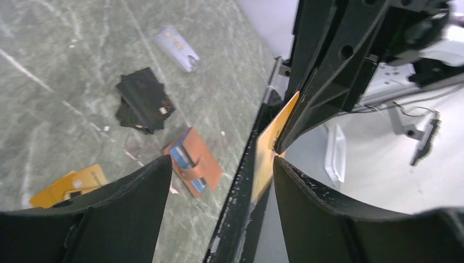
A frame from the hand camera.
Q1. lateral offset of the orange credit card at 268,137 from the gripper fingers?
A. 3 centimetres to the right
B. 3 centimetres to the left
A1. A

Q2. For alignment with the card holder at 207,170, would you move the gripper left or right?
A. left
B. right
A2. A

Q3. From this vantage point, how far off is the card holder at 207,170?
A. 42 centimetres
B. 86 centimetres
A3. A

